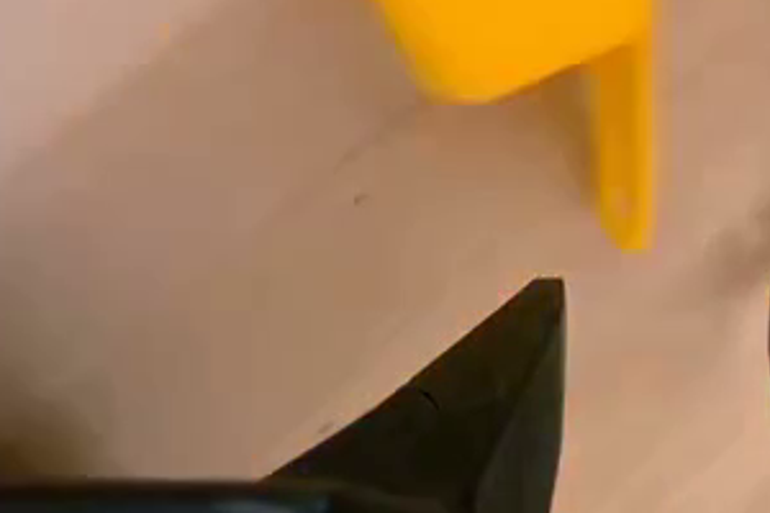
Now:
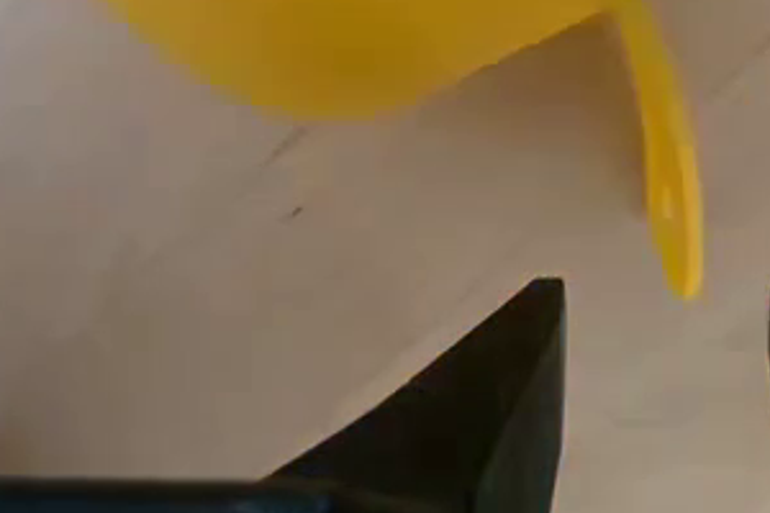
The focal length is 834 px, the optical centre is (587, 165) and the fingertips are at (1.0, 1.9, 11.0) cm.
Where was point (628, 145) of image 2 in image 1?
[575, 162]
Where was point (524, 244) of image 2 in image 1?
[503, 234]
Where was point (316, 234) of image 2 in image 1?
[367, 221]
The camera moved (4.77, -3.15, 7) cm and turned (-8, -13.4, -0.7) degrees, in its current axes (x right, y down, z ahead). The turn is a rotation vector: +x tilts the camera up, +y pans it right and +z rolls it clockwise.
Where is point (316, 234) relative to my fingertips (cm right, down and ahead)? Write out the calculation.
Same point in image 1: (367, 221)
Lens distortion: small
With the camera's turn undone = (367, 221) rotated by (8, 13.4, 0.7) degrees = (567, 102)
Parallax in x = 567 - 316 = 251 px
Pixels from centre = 567 - 587 = -20 px
Depth = (focal length * move right - pixels from centre * move ahead) / parallax = (834 * 4.77 - (-20) * 7) / 251 = (3978.18 - (-140)) / 251 = 4118.18 / 251 = 16.4 cm
Right of the camera = (x - centre x) * depth / focal length = (316 - 587) * 16.4 / 834 = -5.3 cm
Down from the camera = (y - centre y) * depth / focal length = (234 - 165) * 16.4 / 834 = 1.4 cm
From the fingertips = (right, down, depth) - fingertips = (-5.3, 1.4, 16.4) - (1.0, 1.9, 11.0) = (-6.3, -0.5, 5.4) cm
Between the fingers? no
